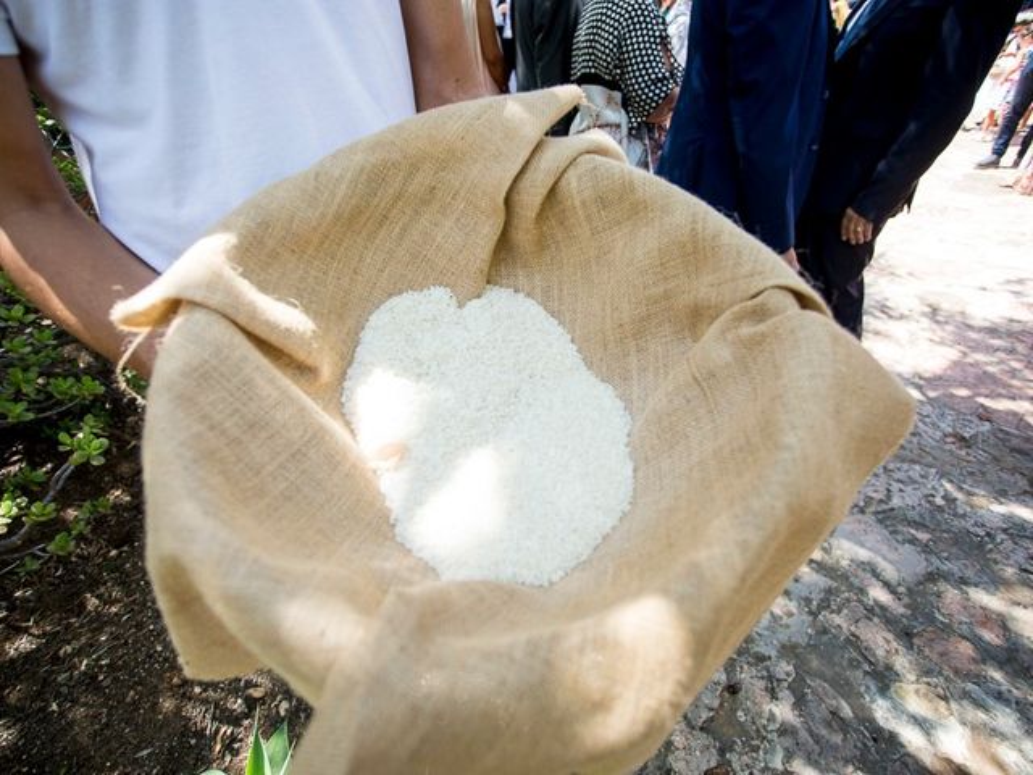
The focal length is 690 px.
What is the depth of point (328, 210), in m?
0.975
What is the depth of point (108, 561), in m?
1.792
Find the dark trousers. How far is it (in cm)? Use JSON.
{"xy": [835, 267], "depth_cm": 218.2}
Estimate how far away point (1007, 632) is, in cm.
172.8
